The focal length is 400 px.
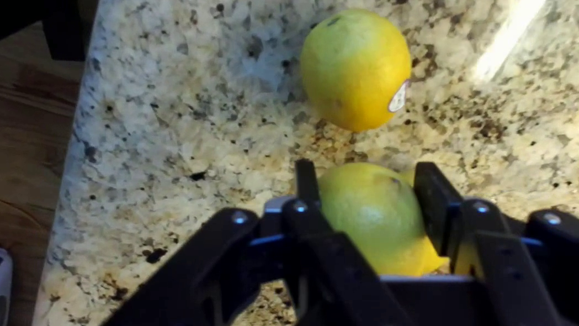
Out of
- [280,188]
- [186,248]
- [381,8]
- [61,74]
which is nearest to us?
[186,248]

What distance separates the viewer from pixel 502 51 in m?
0.253

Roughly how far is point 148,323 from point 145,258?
0.785ft

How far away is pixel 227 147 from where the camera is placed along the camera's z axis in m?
0.265

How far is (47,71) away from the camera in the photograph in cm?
111.4

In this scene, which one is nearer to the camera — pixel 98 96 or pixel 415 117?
pixel 98 96

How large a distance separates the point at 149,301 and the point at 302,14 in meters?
0.185

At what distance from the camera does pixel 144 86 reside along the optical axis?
23.8 cm

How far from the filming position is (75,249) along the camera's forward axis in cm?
29.2

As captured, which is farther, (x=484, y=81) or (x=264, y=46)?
(x=484, y=81)

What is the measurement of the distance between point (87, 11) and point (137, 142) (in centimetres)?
94.5

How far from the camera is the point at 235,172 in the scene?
10.84 inches

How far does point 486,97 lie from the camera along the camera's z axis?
0.269 meters

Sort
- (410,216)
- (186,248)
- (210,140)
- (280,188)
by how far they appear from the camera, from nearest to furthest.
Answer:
(186,248) < (410,216) < (210,140) < (280,188)

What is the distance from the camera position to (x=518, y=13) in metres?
0.242

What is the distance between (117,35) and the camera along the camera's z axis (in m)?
0.222

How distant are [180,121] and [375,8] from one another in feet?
0.442

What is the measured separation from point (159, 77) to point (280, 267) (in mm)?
159

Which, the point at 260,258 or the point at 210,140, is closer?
the point at 260,258

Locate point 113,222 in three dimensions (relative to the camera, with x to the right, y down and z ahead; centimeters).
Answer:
(-12.2, 4.1, 28.4)

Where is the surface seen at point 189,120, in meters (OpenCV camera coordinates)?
(-0.062, -0.027, 0.252)

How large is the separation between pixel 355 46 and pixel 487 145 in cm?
15.3

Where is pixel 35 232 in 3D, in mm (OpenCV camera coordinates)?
(-844, 232, 1361)
